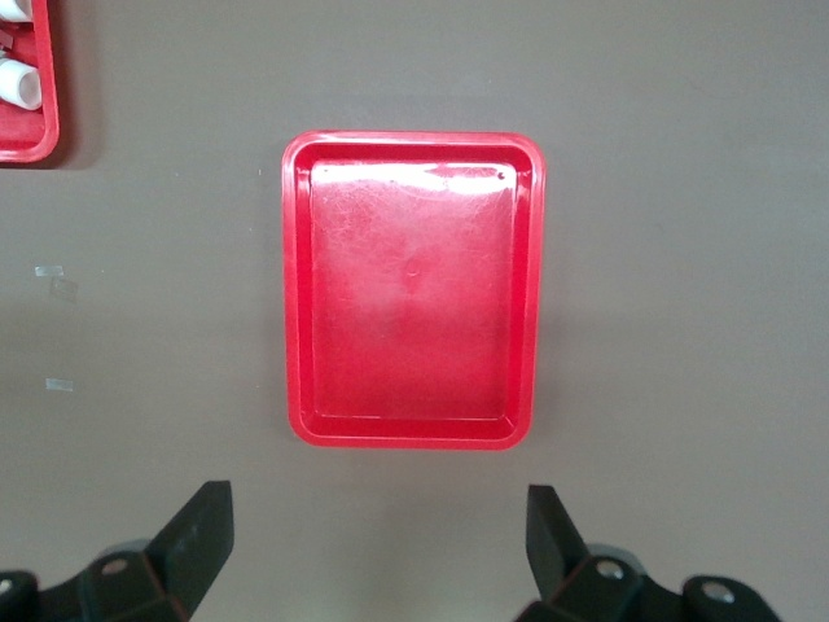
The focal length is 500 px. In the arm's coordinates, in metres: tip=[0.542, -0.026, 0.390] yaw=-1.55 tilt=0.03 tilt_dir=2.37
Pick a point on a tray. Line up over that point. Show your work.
Tray: at (412, 292)
Spot straight below the gripper: (413, 317)
Gap right in the picture ≈ 0.000 m
Gap up in the picture ≈ 0.028 m
Picture right, in the arm's axes = (cos(yaw), sin(yaw)) = (cos(-1.55), sin(-1.55)) = (0.021, -1.000)
Picture up, in the arm's axes = (-sin(yaw), cos(yaw)) = (1.000, 0.021)
Move = gap right · picture right + gap up · picture up = 0.000 · (0.021, -1.000) + 0.028 · (1.000, 0.021) = (0.028, 0.001) m
Goal = tip + move = (0.542, -0.026) + (0.028, 0.001) = (0.570, -0.025) m
Length of the move = √(0.028² + 0.001²) = 0.028 m
Lined up already (within 0.02 m)? 0.028 ≥ 0.02, so no
